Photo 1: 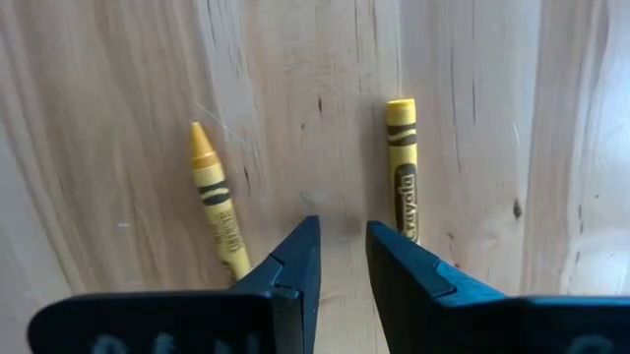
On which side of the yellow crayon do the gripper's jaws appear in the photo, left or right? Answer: right
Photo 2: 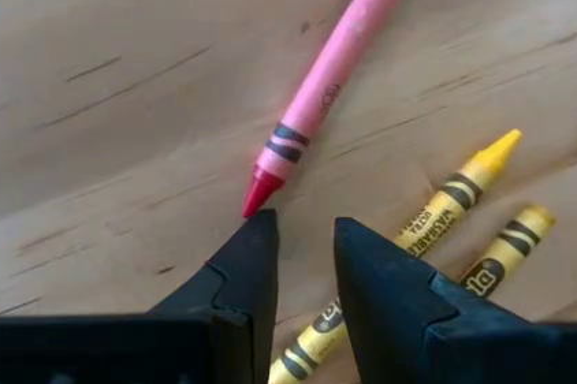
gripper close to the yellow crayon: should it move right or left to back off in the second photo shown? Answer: left
